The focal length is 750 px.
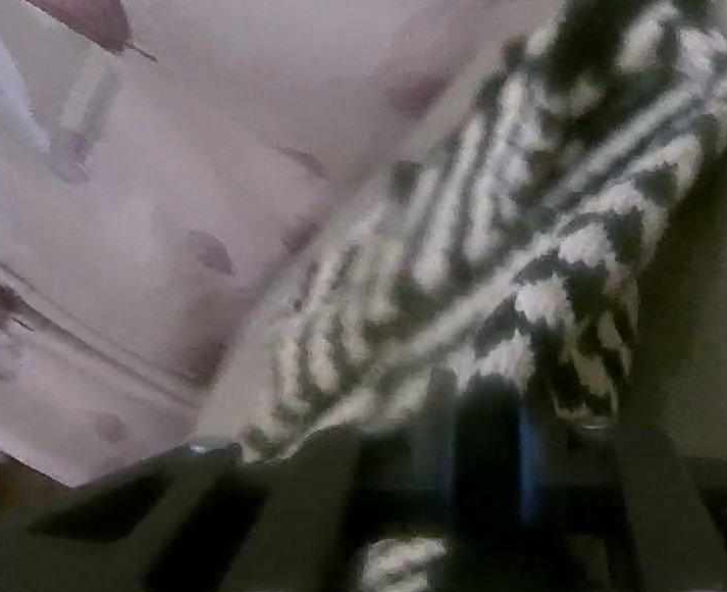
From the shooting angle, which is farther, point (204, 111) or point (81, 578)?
point (204, 111)

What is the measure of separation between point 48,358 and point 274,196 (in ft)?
1.808

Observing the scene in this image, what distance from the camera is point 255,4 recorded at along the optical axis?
2.260 ft

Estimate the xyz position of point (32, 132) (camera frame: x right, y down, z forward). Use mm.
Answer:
(-436, -196, 904)

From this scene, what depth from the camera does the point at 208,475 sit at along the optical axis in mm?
84

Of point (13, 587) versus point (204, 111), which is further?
point (204, 111)

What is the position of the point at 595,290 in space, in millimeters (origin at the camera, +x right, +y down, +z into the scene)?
(50, -1, 160)

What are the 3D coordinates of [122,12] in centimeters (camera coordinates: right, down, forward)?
(-24.3, -26.6, 68.1)

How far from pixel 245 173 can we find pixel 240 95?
141 mm

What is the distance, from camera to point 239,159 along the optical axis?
2.834 ft

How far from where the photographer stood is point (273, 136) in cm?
79.1

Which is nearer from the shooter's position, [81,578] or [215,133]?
[81,578]

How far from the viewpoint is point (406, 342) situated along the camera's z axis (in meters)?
0.422

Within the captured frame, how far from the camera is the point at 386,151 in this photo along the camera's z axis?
2.618 feet

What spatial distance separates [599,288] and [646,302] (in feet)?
0.385

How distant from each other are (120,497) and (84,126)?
0.896 meters

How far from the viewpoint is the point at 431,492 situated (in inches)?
3.46

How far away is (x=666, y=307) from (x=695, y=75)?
99 millimetres

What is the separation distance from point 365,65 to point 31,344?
27.79 inches

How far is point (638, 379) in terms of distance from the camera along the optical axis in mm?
249

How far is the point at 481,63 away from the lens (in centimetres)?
66.8
